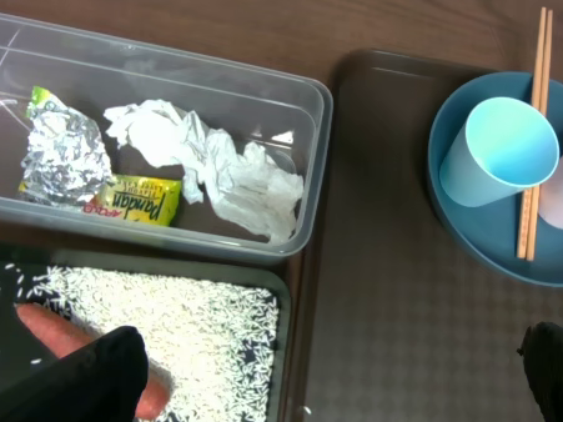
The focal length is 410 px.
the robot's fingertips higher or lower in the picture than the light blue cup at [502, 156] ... lower
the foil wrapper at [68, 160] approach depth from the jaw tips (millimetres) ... 237
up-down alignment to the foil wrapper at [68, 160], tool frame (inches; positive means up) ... -1.6
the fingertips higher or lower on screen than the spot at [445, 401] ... higher
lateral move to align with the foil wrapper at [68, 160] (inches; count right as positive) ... -8.5
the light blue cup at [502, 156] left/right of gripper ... right
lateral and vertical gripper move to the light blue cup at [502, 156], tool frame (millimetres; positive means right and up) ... (151, -50)
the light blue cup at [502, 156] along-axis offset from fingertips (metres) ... 0.272
